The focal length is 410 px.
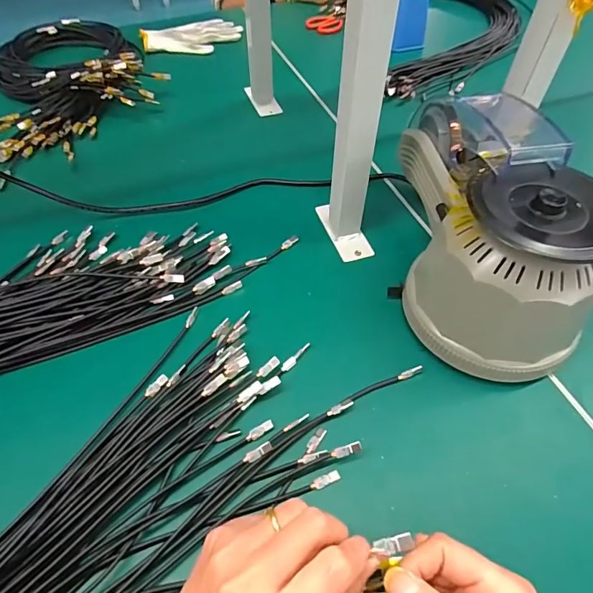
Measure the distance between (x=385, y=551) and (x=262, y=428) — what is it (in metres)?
0.153

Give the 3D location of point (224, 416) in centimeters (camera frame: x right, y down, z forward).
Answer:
(-6.2, 10.3, 35.6)

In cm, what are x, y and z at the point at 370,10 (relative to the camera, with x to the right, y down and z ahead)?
(5.5, -21.4, 30.7)

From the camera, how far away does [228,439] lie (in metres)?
0.347

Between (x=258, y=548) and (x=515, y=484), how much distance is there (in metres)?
0.234

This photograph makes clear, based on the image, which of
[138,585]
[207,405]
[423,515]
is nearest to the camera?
[138,585]

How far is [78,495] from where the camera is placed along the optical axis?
1.027 feet

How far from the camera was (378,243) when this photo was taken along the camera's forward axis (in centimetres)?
48.9

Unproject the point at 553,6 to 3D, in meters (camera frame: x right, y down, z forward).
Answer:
(0.225, -0.254, 0.360)

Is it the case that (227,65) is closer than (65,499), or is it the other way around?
(65,499)

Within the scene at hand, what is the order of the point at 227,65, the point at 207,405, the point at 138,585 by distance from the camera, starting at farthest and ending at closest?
the point at 227,65, the point at 207,405, the point at 138,585

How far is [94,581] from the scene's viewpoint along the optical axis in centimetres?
28.6

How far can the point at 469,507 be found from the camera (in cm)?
31.8

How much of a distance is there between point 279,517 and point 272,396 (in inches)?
6.45

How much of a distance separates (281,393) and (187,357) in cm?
9.7

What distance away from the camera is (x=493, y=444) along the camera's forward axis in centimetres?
34.5

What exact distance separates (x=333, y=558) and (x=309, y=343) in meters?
0.227

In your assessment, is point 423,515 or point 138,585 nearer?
point 138,585

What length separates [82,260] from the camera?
475 mm

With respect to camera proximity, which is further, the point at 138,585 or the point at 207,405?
the point at 207,405

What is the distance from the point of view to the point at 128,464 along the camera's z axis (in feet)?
1.082

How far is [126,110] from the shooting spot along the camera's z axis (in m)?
0.661

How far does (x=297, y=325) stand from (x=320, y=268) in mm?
84
